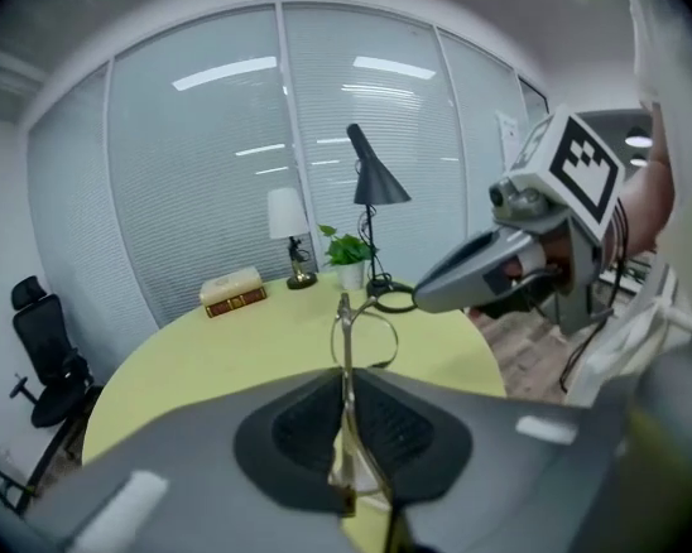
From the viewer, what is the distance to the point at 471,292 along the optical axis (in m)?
0.129

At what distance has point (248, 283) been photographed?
0.636 metres

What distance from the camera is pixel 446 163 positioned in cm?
102.5

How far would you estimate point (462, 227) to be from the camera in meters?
1.196

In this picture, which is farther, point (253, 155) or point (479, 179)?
point (479, 179)

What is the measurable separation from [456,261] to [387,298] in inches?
15.93

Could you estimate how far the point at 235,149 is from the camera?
0.748 meters

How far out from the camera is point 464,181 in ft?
3.614

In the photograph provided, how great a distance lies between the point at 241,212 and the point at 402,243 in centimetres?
91.1

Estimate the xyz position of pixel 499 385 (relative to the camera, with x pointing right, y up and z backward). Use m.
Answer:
(0.247, -0.176, -0.235)

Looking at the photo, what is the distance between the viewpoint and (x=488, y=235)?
15.4 centimetres

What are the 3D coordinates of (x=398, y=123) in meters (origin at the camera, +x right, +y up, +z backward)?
(0.307, 0.881, -0.895)

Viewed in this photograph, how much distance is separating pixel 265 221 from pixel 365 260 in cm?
59.2

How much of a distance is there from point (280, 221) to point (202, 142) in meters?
0.670

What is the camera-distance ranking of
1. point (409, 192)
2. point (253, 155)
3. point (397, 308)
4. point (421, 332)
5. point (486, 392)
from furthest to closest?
point (409, 192) → point (253, 155) → point (397, 308) → point (421, 332) → point (486, 392)

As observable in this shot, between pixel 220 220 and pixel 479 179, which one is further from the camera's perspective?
pixel 479 179

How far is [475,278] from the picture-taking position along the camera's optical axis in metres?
0.124

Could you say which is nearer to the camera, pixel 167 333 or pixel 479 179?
pixel 167 333

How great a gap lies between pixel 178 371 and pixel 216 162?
3.034 feet

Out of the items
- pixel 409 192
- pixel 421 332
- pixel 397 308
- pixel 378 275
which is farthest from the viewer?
pixel 409 192

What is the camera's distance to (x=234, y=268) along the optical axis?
3.029 ft

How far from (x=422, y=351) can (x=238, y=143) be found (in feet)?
3.692

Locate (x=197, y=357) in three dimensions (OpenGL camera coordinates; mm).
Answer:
(-374, -210, -388)
